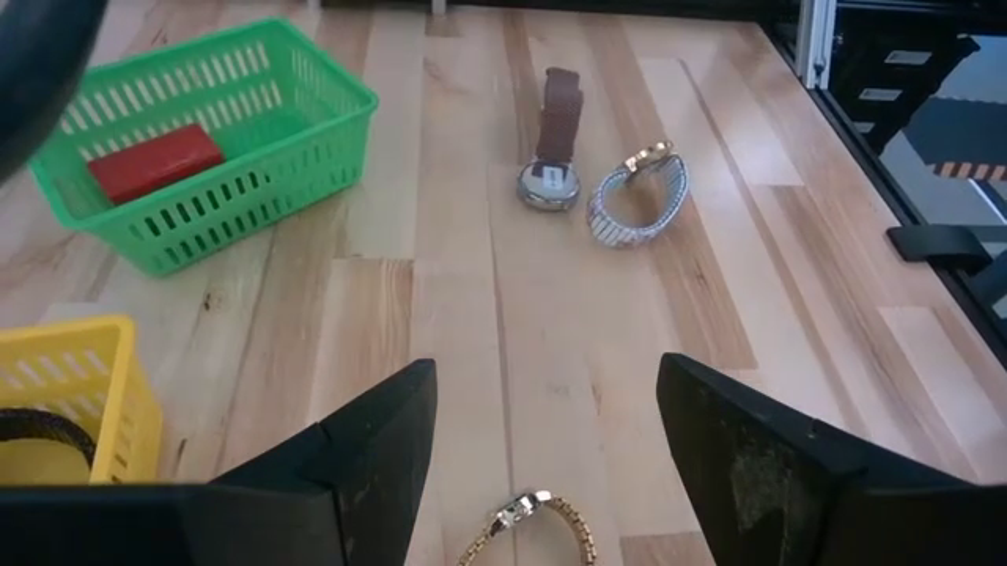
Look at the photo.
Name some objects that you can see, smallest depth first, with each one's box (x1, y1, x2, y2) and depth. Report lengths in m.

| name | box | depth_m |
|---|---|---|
| yellow plastic basket | [0, 316, 162, 483] | 0.191 |
| gold wristwatch | [458, 491, 596, 566] | 0.193 |
| dark braided bracelet | [0, 407, 96, 467] | 0.195 |
| red box | [88, 124, 223, 204] | 0.282 |
| brown leather strap watch | [518, 68, 584, 211] | 0.315 |
| green plastic basket | [31, 19, 378, 275] | 0.340 |

